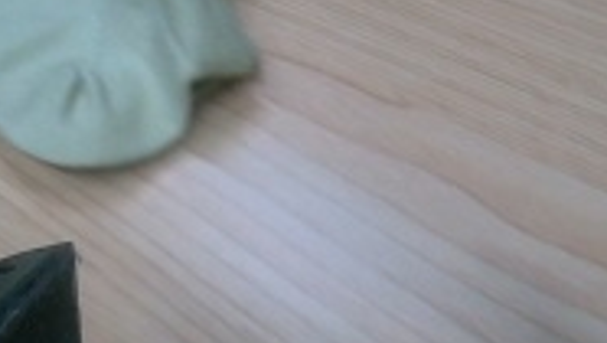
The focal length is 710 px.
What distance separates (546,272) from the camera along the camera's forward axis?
0.156 meters

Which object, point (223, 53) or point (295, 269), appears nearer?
point (295, 269)

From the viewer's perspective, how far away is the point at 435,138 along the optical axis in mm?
181

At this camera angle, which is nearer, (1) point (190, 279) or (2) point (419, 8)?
(1) point (190, 279)

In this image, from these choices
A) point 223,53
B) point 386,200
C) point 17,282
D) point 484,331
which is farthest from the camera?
point 223,53

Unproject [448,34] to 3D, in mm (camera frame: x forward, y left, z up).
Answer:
(202, -40, 37)

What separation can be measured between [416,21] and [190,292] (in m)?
0.101

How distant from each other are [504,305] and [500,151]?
42 mm

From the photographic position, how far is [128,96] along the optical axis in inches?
7.24

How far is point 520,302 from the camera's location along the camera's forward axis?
0.500 ft

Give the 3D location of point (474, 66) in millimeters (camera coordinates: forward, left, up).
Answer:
(194, -45, 27)

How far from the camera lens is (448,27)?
8.01 inches

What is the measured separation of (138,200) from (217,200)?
0.065 ft

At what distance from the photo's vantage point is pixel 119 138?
0.579 feet

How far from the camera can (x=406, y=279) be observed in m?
0.157

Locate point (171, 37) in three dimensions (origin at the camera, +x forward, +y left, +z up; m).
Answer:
(0.191, 0.035, 0.035)

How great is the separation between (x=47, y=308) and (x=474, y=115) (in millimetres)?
128

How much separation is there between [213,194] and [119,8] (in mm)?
63

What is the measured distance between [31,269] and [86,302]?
7.8cm

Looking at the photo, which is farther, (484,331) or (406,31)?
(406,31)

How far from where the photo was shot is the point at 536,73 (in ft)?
0.627

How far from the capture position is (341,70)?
7.73 inches

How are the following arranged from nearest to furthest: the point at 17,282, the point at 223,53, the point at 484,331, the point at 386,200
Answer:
1. the point at 17,282
2. the point at 484,331
3. the point at 386,200
4. the point at 223,53
